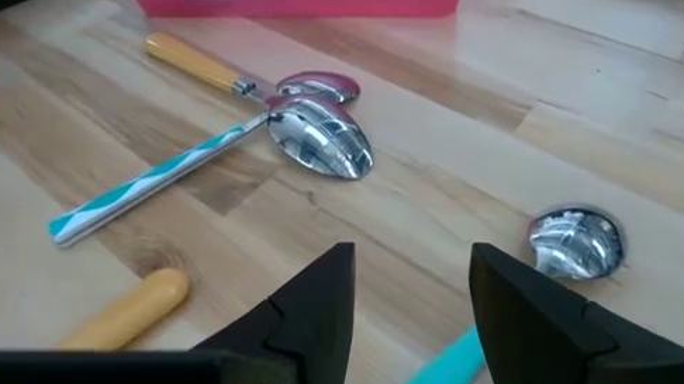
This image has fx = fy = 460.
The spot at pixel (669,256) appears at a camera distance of 7.5 in.
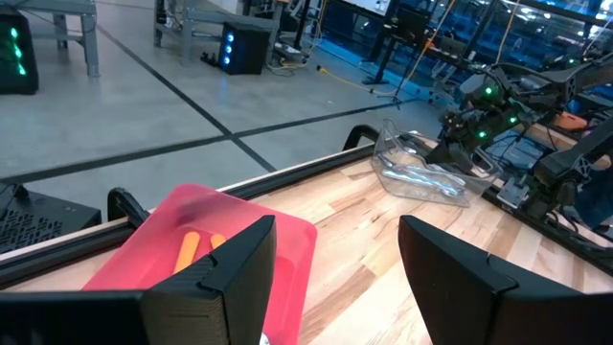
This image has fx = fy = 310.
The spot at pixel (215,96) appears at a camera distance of 109.2 in.
